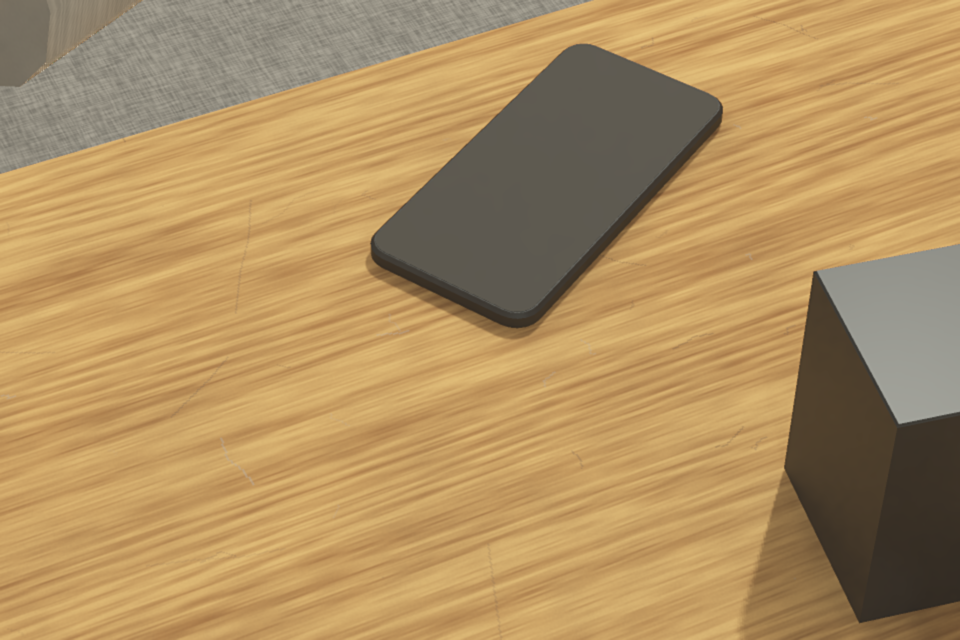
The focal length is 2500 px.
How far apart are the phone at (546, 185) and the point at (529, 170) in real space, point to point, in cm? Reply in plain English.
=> About 1.1 centimetres.
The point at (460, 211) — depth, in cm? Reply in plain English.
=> Roughly 96.0 centimetres.
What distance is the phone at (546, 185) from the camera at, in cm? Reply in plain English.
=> 97.2 centimetres, roughly.
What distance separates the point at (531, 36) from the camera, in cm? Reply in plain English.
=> I'd say 105.1 centimetres.
